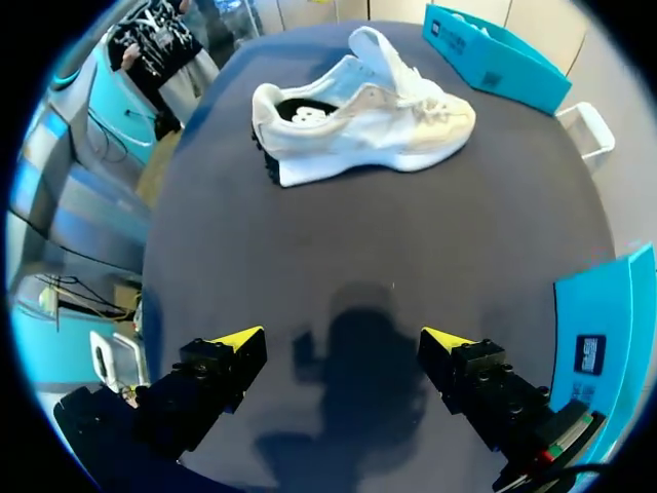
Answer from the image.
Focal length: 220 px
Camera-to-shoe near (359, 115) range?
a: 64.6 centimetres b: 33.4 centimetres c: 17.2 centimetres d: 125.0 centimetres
c: 17.2 centimetres
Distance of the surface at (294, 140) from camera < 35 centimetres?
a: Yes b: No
a: Yes
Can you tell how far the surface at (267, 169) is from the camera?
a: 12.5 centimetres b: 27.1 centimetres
b: 27.1 centimetres
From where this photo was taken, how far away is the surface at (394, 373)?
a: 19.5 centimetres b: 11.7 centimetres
a: 19.5 centimetres
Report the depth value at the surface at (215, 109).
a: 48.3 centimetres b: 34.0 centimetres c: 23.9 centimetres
b: 34.0 centimetres
